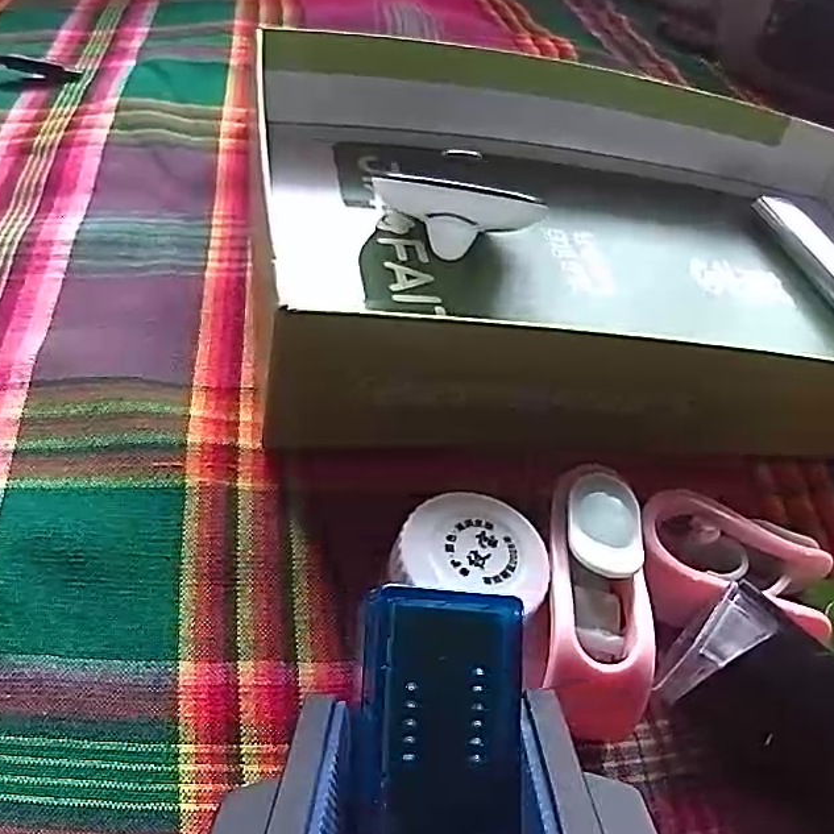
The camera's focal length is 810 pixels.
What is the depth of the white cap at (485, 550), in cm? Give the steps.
Actual span ≈ 2.7 cm
Edges: (401, 529), (551, 568)
Span in pixels = sqrt((551 - 401)^2 + (568 - 529)^2) = 155 px
Depth = focal length * actual span / span in pixels = 810 * 2.7 / 155 = 14.1 cm
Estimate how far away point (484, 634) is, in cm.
11.4
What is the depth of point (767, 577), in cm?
16.1
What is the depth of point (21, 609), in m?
0.131
